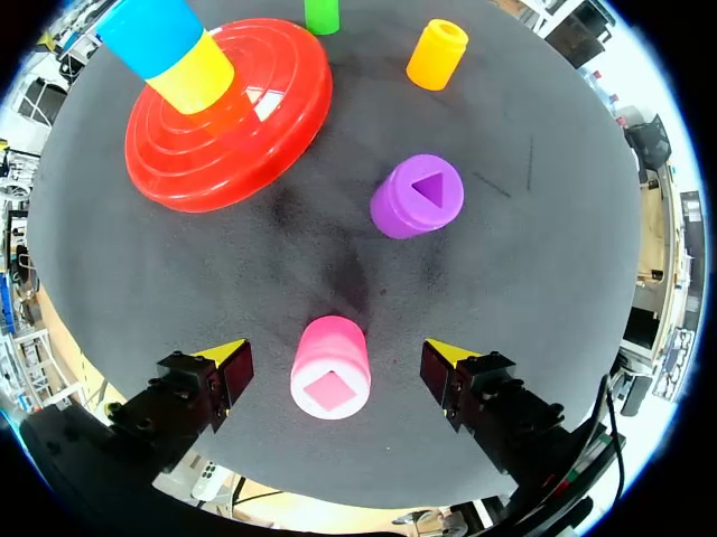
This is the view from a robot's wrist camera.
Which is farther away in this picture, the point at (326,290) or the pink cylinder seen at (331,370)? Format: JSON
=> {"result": "point at (326,290)"}
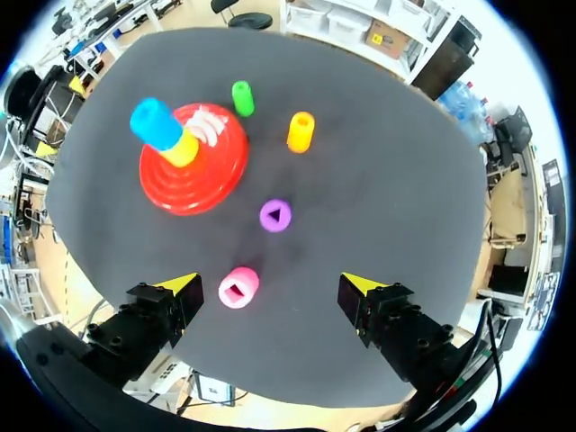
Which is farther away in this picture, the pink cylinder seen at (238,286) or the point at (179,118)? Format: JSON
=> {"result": "point at (179,118)"}
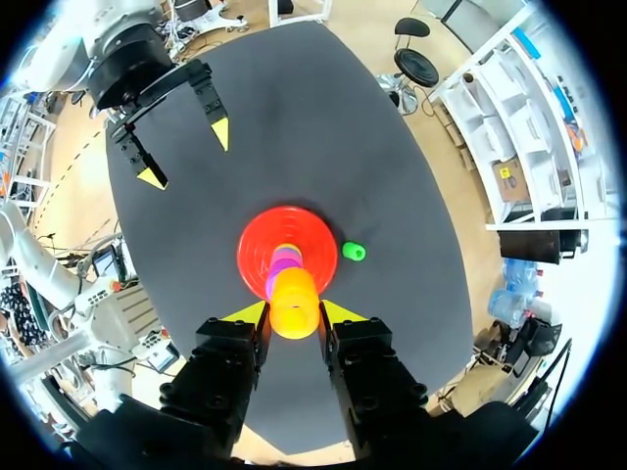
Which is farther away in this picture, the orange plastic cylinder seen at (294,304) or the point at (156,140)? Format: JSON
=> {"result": "point at (156,140)"}
